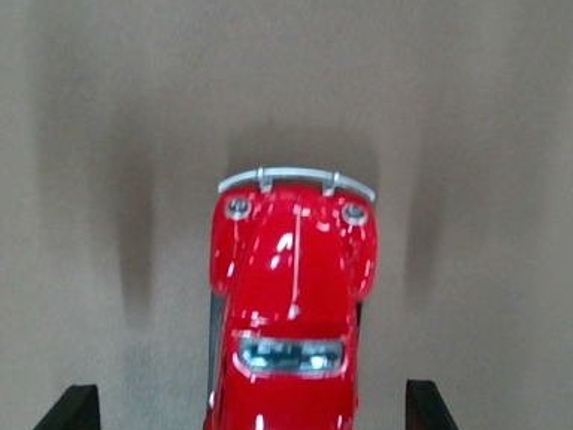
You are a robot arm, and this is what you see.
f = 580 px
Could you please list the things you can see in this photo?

I can see a red toy car, two dark gripper tips and a plain greyish surface.

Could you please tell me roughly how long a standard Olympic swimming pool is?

A standard Olympic swimming pool is 50 metres long.

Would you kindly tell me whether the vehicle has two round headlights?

Yes, it does.

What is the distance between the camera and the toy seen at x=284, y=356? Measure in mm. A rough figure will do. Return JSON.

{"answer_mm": 150}

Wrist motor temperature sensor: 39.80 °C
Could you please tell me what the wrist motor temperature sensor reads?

The wrist motor temperature sensor reads 39.80 °C.

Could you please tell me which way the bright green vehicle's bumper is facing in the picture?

The vehicle is actually red rather than green, and its bumper faces the top of the picture.

